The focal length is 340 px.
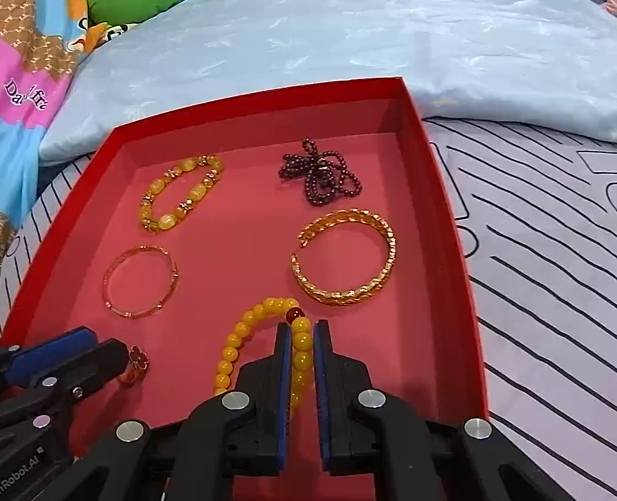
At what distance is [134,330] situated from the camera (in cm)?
18.1

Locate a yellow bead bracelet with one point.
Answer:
[241, 336]

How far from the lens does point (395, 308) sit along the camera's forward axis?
6.41 inches

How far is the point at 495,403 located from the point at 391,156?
0.171 m

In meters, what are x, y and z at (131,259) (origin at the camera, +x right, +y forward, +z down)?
(-0.123, 0.215, 0.006)

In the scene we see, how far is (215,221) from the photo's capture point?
0.222 metres

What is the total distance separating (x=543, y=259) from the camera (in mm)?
161

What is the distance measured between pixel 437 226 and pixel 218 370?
4.86 inches

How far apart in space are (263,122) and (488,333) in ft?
0.677

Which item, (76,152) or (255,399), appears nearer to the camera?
(255,399)

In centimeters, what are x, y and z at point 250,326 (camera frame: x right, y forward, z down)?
(-2.8, 16.5, 3.8)

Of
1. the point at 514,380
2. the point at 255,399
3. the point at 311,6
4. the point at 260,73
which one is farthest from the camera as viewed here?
the point at 311,6

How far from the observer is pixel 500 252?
0.170 metres

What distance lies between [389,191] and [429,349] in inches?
4.12

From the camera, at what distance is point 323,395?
0.265 feet

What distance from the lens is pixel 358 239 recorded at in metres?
0.192

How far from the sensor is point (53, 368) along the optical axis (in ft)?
0.347

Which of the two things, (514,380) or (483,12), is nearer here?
(514,380)
